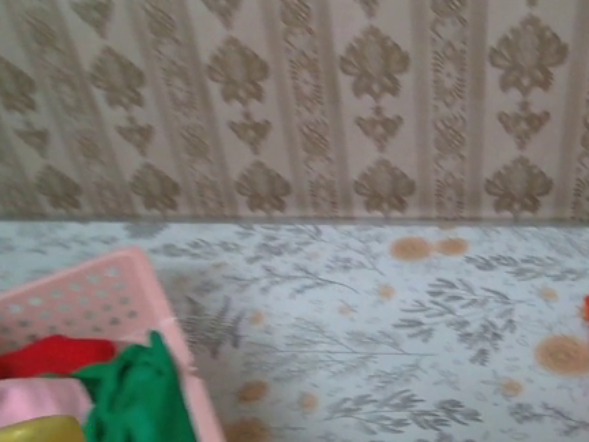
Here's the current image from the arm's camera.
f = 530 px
> Mirror this picture across its vertical midline: is the pink cloth near <3, 404> now left or right of centre?
Right.
> To slide the pink cloth near <3, 404> to the horizontal centre of the photo, which way should it move, right or left?
Right.
